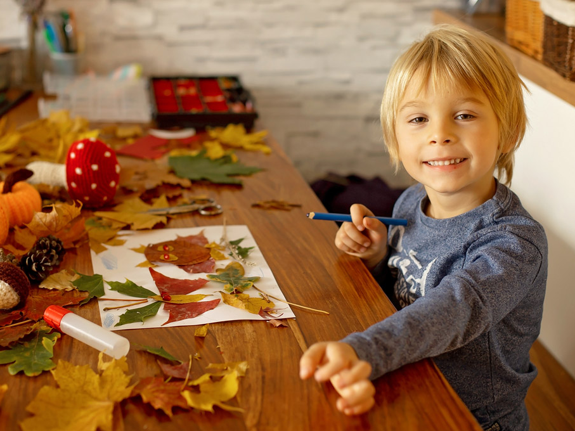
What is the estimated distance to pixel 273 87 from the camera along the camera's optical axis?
7.18 feet

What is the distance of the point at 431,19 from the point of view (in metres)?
2.18

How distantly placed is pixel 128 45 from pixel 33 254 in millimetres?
1299

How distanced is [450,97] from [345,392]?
495 millimetres

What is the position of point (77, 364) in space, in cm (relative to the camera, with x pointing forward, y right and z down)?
(71, -24, 17)

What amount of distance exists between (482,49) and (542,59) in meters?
0.60

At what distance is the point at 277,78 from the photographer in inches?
85.7

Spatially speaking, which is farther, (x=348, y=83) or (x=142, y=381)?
(x=348, y=83)

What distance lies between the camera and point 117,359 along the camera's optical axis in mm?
716

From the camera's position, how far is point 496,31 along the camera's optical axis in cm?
191

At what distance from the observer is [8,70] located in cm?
189

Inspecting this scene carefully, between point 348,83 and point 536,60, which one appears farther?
point 348,83

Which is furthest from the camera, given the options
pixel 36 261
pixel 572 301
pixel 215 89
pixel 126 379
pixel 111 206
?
pixel 215 89

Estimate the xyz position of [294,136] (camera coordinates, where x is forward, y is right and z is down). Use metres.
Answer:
(2.29, 0.02, -0.28)

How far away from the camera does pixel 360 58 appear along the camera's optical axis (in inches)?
86.7

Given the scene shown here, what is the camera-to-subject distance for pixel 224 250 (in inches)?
40.1

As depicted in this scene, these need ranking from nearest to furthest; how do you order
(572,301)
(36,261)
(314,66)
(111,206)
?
1. (36,261)
2. (111,206)
3. (572,301)
4. (314,66)

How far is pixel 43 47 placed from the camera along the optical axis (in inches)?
78.4

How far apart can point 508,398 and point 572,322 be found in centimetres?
54

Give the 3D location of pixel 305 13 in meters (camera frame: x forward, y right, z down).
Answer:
(2.11, 0.06, -0.67)

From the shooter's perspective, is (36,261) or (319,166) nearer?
(36,261)

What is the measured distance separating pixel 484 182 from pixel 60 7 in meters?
1.50

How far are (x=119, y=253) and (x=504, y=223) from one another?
1.92 ft
